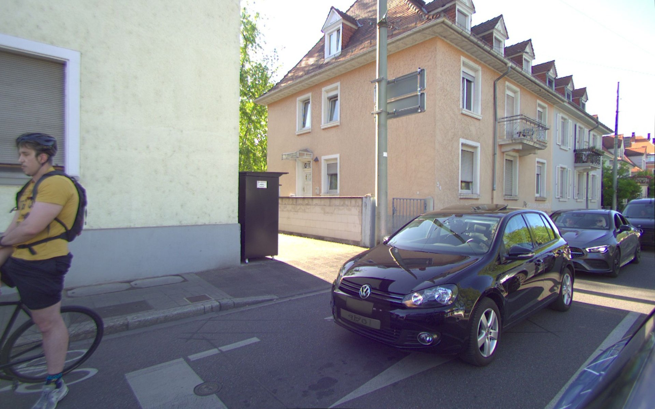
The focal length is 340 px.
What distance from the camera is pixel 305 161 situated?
733 inches

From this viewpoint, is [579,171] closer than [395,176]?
No

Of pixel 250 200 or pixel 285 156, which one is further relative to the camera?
pixel 285 156

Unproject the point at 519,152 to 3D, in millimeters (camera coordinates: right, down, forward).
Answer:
(9772, -2319, 16834)

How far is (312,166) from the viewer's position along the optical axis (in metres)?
17.6

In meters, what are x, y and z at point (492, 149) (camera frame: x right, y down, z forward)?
(7.45, -2.17, 14.93)

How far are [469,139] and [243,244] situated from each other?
1030cm

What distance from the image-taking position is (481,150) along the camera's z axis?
14235 millimetres

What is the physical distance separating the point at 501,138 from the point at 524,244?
13040 millimetres

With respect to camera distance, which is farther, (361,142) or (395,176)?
(361,142)

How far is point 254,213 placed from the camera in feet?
24.5

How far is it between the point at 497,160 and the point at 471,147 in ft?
5.98

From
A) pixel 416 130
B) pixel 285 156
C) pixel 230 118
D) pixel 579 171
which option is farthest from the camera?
pixel 579 171

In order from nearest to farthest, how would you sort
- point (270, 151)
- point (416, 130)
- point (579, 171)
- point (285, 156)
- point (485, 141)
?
1. point (416, 130)
2. point (485, 141)
3. point (285, 156)
4. point (270, 151)
5. point (579, 171)

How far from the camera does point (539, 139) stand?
18642 millimetres

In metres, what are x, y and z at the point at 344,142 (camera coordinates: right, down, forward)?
(1.00, -2.59, 15.69)

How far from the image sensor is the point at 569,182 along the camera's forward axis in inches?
880

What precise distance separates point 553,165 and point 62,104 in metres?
23.2

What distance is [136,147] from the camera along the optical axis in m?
5.97

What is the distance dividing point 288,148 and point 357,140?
5477 mm

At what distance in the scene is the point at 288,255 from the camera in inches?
329

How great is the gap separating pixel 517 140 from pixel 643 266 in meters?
8.22

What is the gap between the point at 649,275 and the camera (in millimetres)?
7083
